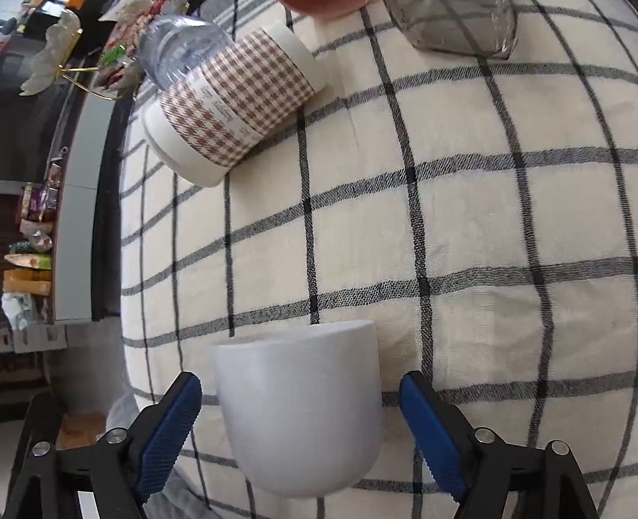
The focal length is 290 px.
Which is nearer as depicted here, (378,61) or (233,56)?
(233,56)

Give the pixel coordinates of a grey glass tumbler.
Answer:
[451,8]

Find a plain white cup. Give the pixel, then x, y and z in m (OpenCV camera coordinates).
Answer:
[299, 409], at (-0.005, 0.044, 0.078)

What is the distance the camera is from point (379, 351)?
128mm

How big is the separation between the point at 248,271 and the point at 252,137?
0.08 metres

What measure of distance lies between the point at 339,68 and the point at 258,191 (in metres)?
0.09

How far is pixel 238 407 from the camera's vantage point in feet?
0.27

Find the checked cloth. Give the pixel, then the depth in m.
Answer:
(462, 236), 0.116 m

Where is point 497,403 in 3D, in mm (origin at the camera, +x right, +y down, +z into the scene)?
(79, 58, 99)

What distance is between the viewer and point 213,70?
11.9cm

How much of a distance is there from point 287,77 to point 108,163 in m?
1.59

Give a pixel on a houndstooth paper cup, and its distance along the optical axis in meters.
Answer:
(230, 99), 0.124 meters

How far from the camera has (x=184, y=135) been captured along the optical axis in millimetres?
128

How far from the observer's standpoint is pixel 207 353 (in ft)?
0.60

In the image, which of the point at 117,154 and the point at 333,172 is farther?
the point at 117,154

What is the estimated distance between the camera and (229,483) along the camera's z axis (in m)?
0.17

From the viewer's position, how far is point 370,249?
0.14 meters

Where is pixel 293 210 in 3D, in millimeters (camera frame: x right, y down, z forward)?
(-14, -26, 158)

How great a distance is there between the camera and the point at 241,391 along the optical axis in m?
0.08

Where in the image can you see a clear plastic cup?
[181, 46]

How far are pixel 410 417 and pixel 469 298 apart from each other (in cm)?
5.4

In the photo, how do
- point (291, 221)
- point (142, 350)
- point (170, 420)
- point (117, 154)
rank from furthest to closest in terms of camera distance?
point (117, 154)
point (142, 350)
point (291, 221)
point (170, 420)
